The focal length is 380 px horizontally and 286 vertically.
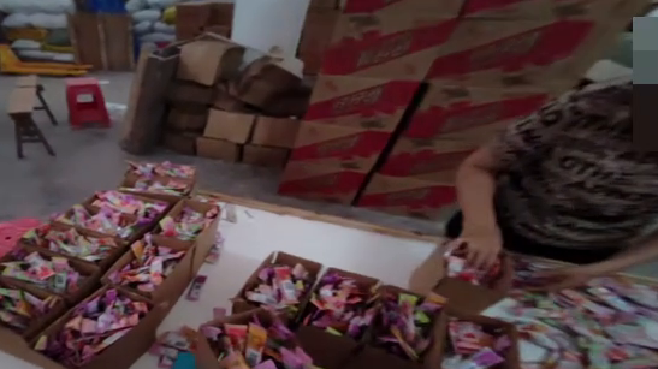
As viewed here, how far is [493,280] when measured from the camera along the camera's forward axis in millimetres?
1090

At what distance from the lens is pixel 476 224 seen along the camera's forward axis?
3.863 ft

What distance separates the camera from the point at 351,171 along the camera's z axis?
274.1cm

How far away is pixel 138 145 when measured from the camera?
2976 mm

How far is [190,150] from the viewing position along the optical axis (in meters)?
3.28

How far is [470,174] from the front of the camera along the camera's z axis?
1.24 meters

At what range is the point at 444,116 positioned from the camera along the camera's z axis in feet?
8.01

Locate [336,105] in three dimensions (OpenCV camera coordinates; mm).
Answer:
(10, -564, 2452)

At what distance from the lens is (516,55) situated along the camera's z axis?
2164 mm

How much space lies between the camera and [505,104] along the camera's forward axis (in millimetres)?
2289
